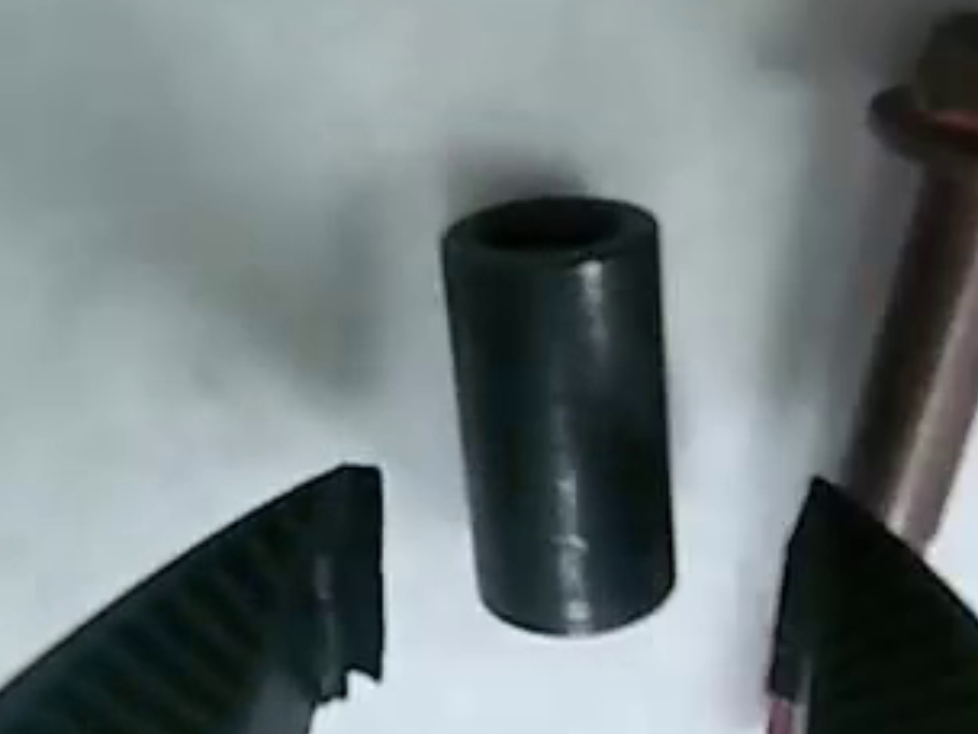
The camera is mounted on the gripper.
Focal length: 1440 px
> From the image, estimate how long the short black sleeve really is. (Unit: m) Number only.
0.038
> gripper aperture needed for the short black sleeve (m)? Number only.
0.017
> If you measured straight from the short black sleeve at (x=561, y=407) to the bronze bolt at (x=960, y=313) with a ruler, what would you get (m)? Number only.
0.036
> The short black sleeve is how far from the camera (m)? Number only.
0.116
